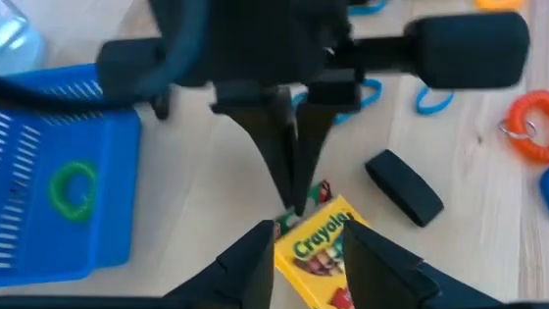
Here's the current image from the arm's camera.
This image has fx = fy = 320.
| sideways move to the blue basket seen at x=50, y=186 | 19 cm left |
| gripper-frame up/down to the crayon box seen at x=320, y=270 | 5 cm down |
| TCP to the crayon box seen at x=320, y=270 along tool axis | 5 cm |
